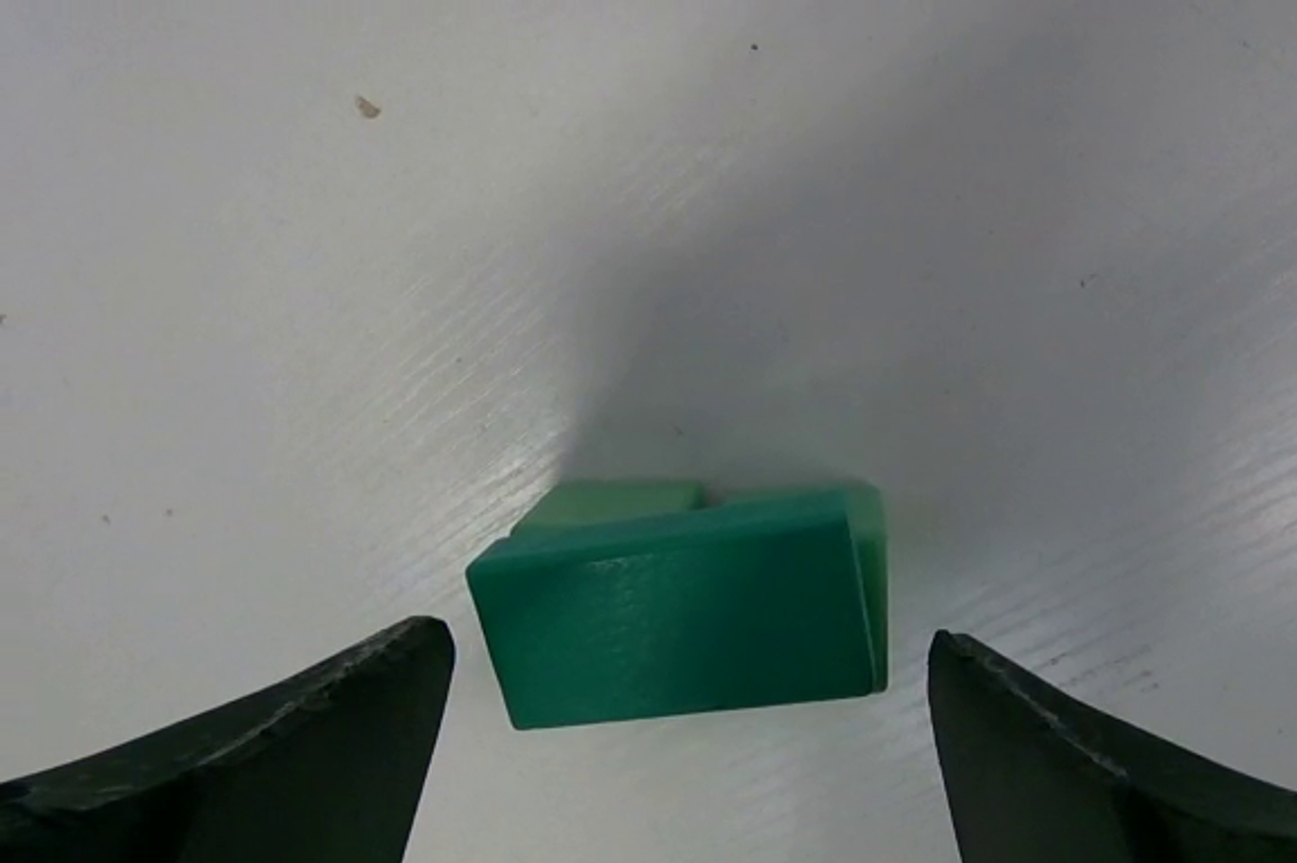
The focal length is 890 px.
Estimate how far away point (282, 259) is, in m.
0.168
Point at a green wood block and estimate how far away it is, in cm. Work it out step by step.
Location: (715, 607)
Endpoints: (487, 638), (863, 590)
Span in pixels = √((863 − 487)² + (638 − 590)²) = 379 px
True span ≈ 6.0 cm
Distance from the camera = focal length × true span / span in pixels = 890 × 6.0 / 379 = 14.1 cm
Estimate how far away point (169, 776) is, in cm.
8.0
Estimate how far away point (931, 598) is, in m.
0.176
